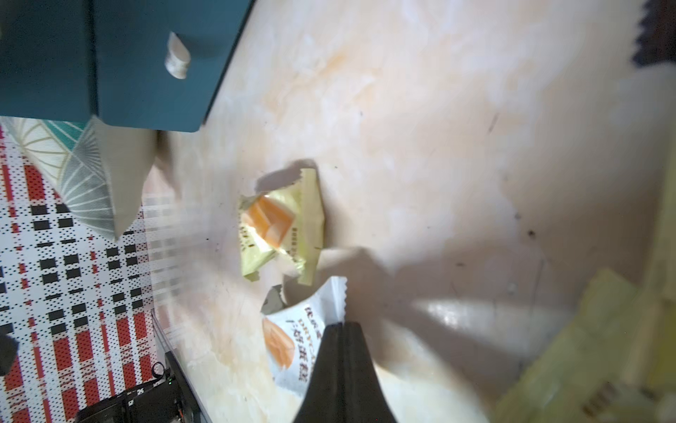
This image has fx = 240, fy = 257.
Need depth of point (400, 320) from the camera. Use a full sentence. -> The z-distance from the camera to point (400, 320) is 10.2 cm.
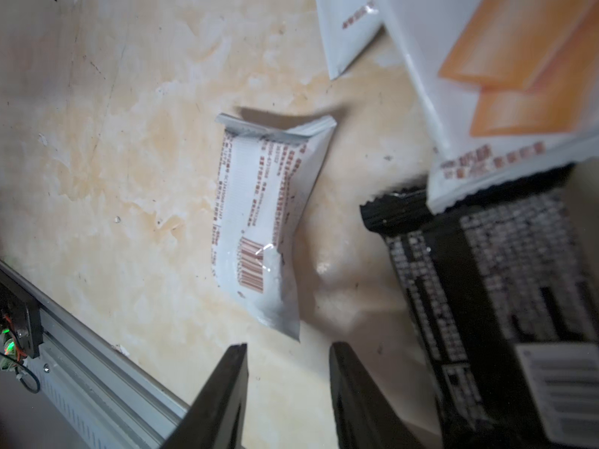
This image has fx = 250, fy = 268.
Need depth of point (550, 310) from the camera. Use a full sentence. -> The z-distance from the camera to point (550, 310) is 6.7 cm.
